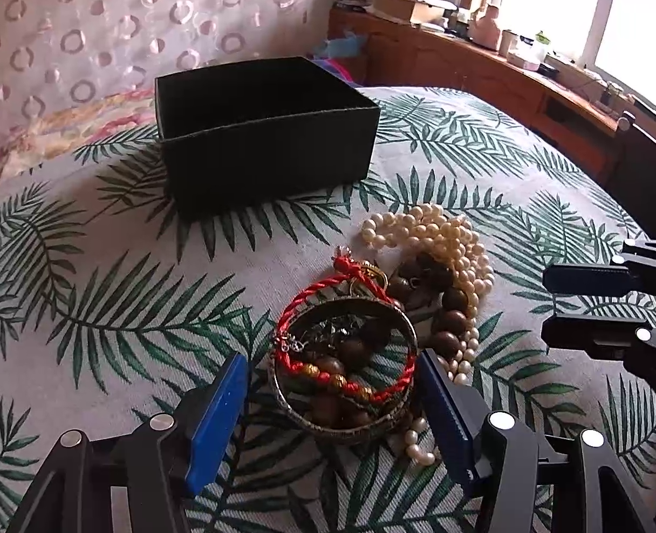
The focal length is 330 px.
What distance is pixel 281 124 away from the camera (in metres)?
0.163

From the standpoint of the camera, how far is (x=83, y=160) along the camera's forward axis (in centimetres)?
22.6

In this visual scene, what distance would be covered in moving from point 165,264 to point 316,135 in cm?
10.9

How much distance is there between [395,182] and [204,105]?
0.546ft

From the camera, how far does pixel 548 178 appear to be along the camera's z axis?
0.911ft

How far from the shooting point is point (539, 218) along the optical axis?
22.7 cm

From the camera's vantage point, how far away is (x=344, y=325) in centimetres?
14.0

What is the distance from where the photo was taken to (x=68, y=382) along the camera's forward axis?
112mm

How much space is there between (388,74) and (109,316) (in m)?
1.862

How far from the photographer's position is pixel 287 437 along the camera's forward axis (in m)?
0.115

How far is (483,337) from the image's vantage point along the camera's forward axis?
15.2cm

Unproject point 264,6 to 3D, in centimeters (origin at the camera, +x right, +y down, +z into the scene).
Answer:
(-38.2, -155.1, 150.2)

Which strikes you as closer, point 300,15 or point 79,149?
point 79,149

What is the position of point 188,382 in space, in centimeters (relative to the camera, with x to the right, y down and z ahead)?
(-5.8, 4.8, 12.4)

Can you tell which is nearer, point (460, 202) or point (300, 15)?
point (460, 202)

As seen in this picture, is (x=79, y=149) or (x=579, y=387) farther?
(x=79, y=149)

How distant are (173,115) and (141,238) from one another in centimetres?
12.0

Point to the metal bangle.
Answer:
(341, 369)
